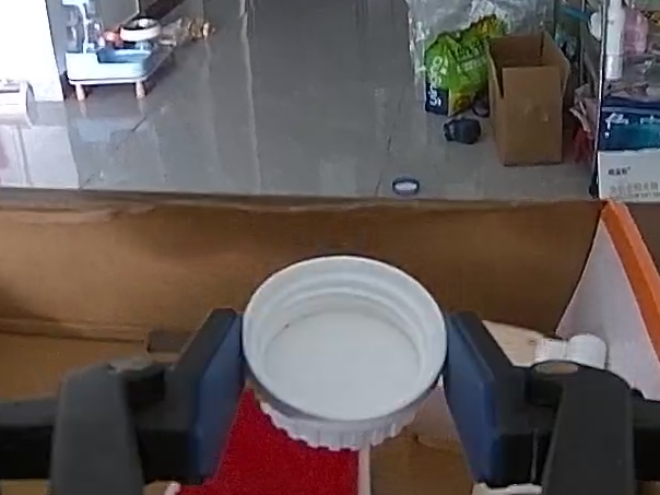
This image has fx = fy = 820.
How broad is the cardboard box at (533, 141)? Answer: Approximately 0.20 m
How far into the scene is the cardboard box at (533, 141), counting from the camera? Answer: Approximately 2.10 m
